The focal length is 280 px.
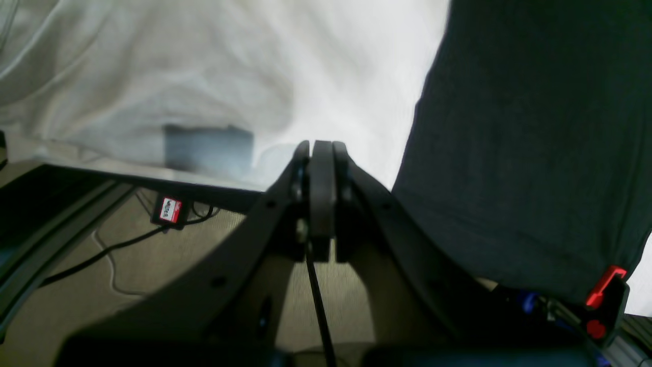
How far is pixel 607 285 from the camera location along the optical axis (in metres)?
0.325

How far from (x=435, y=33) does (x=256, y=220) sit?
0.555 feet

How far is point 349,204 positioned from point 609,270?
404 mm

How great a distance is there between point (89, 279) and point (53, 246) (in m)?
0.930

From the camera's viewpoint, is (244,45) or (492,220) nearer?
(244,45)

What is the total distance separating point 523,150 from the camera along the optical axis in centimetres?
22.5

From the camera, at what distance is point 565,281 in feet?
1.004

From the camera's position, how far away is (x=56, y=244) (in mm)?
248

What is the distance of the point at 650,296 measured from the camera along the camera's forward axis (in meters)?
0.370

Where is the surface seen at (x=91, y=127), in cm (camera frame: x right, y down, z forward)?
(-13.4, -3.2, 15.7)

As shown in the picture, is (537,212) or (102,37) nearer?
(102,37)

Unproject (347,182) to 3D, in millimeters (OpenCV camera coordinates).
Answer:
(6, 0, 91)

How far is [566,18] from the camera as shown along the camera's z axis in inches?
7.48

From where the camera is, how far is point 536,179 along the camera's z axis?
24.0 centimetres

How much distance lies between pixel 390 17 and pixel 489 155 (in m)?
0.129

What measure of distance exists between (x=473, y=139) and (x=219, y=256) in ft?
0.679

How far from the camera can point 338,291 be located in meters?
1.134

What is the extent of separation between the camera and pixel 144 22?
14.4 centimetres

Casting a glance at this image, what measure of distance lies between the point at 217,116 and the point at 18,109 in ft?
0.335

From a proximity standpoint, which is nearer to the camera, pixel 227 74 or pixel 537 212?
pixel 227 74

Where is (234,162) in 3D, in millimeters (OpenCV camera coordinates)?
(-61, -14, 181)
